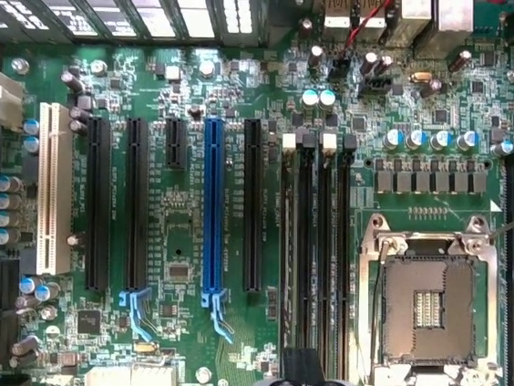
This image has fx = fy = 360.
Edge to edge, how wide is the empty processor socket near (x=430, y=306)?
It's about 1.9 inches across.
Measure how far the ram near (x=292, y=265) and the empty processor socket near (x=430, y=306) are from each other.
Best guess: 3.1 inches.
